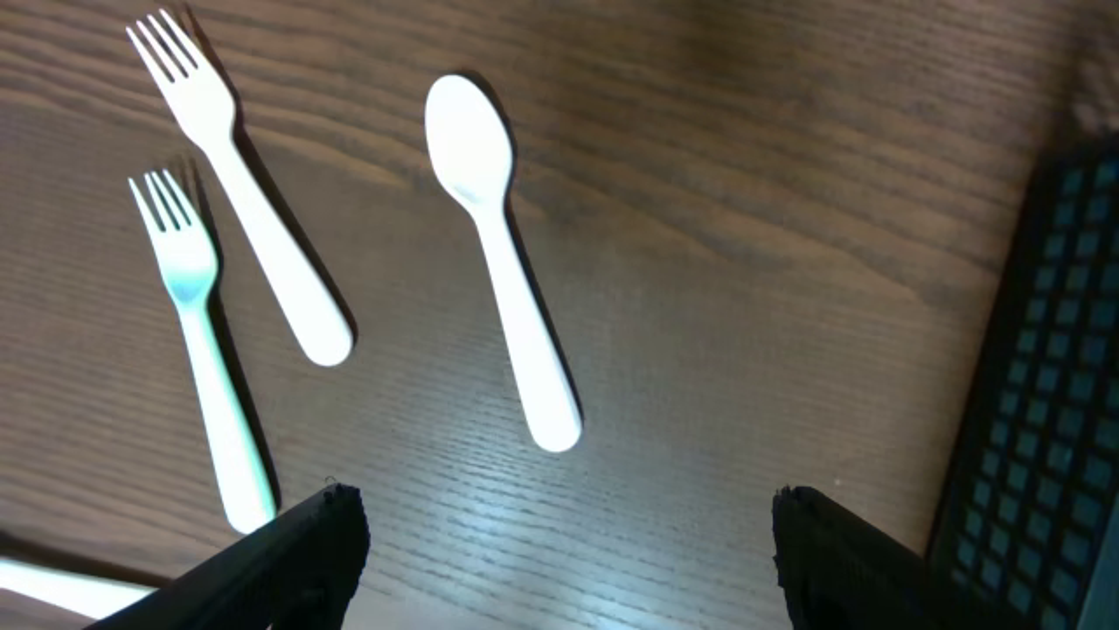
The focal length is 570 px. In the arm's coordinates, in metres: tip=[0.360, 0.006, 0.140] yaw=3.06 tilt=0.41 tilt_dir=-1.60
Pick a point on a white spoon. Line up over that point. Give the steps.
White spoon: pixel (467, 137)
Spot straight below the gripper: (568, 380)
Gap right in the picture ≈ -0.042 m
Gap up in the picture ≈ 0.101 m
Picture right, in the arm's axes = (cos(yaw), sin(yaw)) = (cos(3.06), sin(3.06)) = (-0.997, 0.082)
Picture up, in the arm's axes = (-sin(yaw), cos(yaw)) = (-0.082, -0.997)
Move = gap right * picture right + gap up * picture up = -0.042 * (-0.997, 0.082) + 0.101 * (-0.082, -0.997) = (0.034, -0.104) m
Goal = tip + move = (0.360, 0.006) + (0.034, -0.104) = (0.394, -0.098) m
Distance to move = sqrt(0.034^2 + (-0.104)^2) = 0.109 m
Lined up before the move (within 0.02 m)? 0.109 >= 0.02, so no
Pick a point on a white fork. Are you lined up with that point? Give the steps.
White fork: pixel (193, 86)
Spot straight below the gripper: (568, 380)
Gap right in the picture ≈ -0.162 m
Gap up in the picture ≈ 0.124 m
Picture right, in the arm's axes = (cos(yaw), sin(yaw)) = (cos(3.06), sin(3.06)) = (-0.997, 0.082)
Picture up, in the arm's axes = (-sin(yaw), cos(yaw)) = (-0.082, -0.997)
Move = gap right * picture right + gap up * picture up = -0.162 * (-0.997, 0.082) + 0.124 * (-0.082, -0.997) = (0.151, -0.137) m
Goal = tip + move = (0.360, 0.006) + (0.151, -0.137) = (0.511, -0.131) m
Distance to move = sqrt(0.151^2 + (-0.137)^2) = 0.204 m
Lined up (within 0.02 m)? 0.204 >= 0.02, so no
